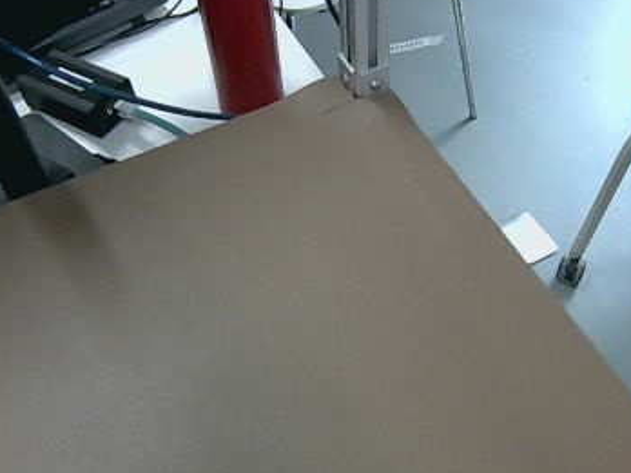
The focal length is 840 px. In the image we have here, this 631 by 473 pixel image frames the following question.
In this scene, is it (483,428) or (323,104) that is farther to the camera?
(323,104)

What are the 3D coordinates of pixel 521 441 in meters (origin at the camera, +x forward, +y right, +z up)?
(0.482, 0.120, -0.120)

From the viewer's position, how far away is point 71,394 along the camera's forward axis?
1.727 feet

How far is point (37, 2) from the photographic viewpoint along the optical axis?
0.680 m

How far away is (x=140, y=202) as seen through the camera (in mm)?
619

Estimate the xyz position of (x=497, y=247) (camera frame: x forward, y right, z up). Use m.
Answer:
(0.569, 0.125, -0.007)

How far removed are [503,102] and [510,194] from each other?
270mm

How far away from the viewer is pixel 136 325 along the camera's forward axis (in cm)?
55.4

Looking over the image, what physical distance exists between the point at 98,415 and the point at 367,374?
0.543 ft

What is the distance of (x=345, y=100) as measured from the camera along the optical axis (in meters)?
0.666

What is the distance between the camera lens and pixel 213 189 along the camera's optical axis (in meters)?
0.621

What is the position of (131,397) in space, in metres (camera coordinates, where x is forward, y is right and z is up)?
(0.522, -0.113, -0.100)

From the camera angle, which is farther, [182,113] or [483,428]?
[182,113]

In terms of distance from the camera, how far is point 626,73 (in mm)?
1911

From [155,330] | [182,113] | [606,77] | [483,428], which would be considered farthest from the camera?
[606,77]

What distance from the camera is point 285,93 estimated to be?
0.805m

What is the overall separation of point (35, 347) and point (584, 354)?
350mm

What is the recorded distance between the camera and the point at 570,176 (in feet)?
5.701

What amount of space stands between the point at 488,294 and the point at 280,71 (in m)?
0.347

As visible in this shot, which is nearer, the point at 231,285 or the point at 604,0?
the point at 231,285

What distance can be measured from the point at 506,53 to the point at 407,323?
1.576 meters

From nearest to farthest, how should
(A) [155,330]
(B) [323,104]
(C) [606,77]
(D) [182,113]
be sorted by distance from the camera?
(A) [155,330]
(B) [323,104]
(D) [182,113]
(C) [606,77]

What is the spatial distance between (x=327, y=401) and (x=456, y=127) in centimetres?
141.6
